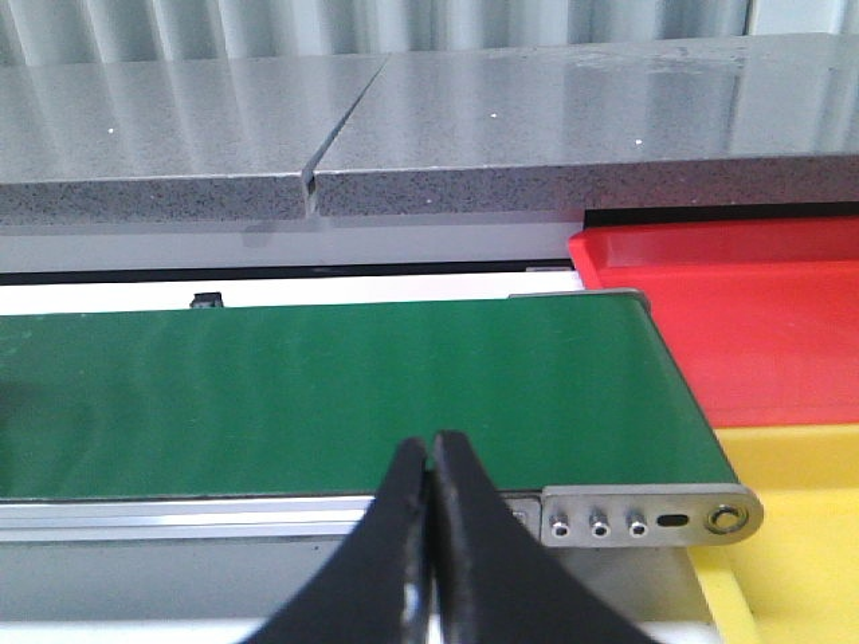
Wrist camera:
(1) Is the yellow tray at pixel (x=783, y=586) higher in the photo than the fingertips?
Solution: No
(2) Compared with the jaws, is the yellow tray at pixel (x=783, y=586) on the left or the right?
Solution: Right
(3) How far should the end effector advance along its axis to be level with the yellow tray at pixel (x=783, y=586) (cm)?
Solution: 12.9 cm
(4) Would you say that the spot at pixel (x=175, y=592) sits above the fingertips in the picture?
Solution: No
